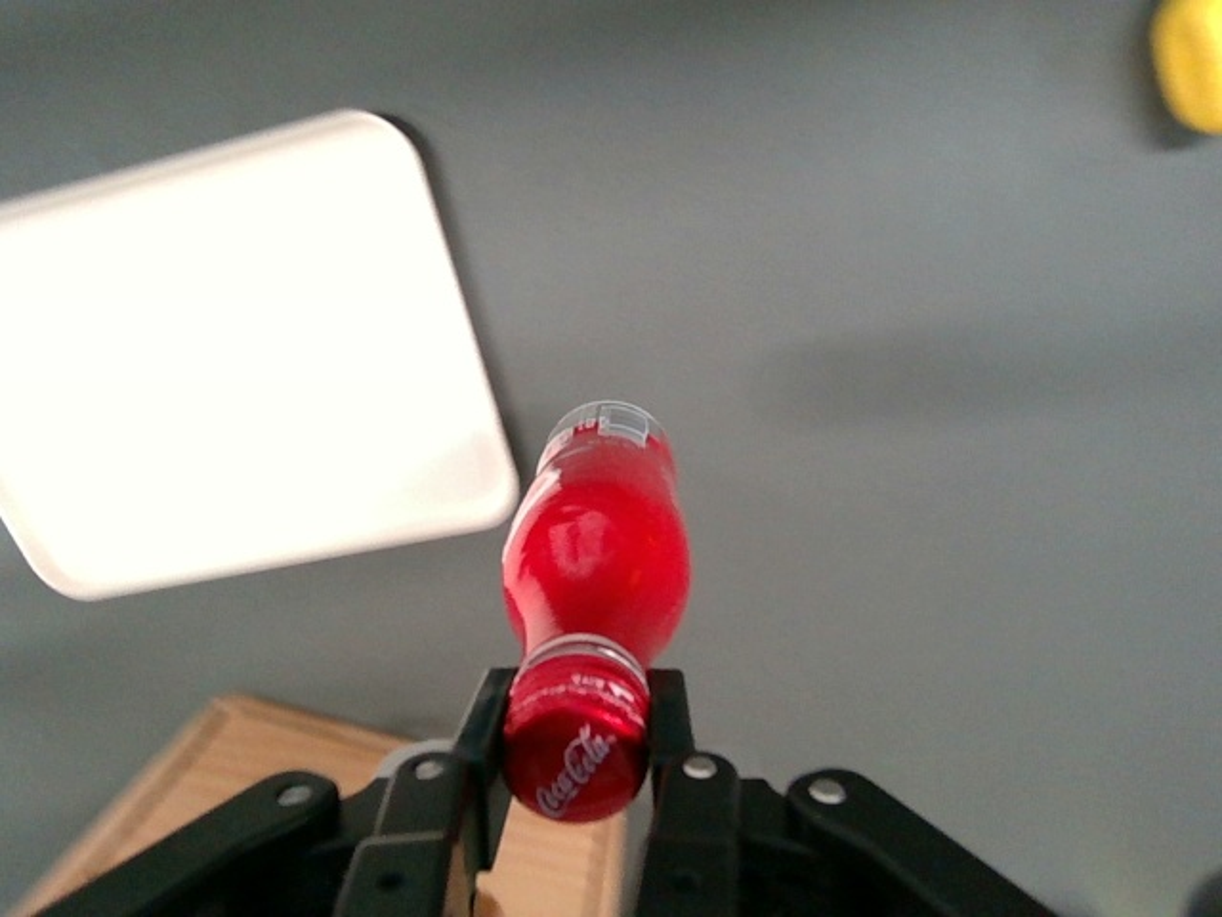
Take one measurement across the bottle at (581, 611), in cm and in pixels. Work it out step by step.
Real size ≈ 4.2 cm
Opposite edges: (508, 611), (682, 611)
Size in the image = 682 - 508 = 174 px
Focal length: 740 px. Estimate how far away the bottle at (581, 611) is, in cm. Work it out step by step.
Depth = focal length * real size / size in the image = 740 * 4.2 / 174 = 17.9 cm
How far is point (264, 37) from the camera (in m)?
0.407
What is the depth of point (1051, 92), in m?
0.397
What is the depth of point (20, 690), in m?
0.587
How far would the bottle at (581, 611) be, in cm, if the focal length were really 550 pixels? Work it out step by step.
Depth = focal length * real size / size in the image = 550 * 4.2 / 174 = 13.3 cm
